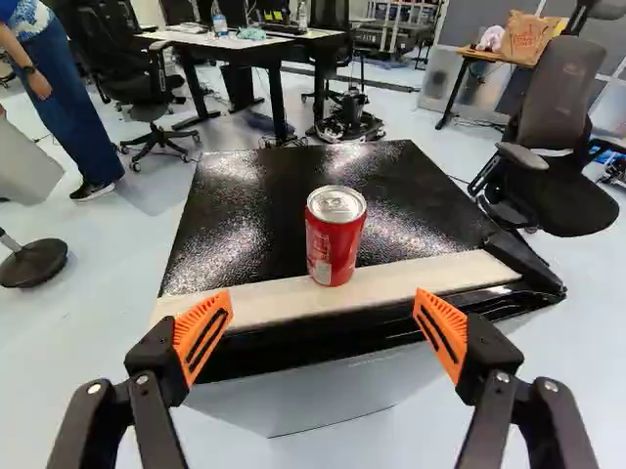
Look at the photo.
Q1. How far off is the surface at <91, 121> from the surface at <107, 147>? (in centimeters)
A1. ~17.9 centimeters

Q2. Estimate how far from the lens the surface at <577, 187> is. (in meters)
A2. ~1.077 meters

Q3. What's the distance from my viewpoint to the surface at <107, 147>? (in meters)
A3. ~1.550 meters

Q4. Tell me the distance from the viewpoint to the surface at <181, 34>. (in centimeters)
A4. ~161.2 centimeters

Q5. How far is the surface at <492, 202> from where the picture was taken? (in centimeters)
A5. ~118.6 centimeters

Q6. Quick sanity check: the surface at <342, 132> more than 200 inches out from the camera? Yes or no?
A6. no

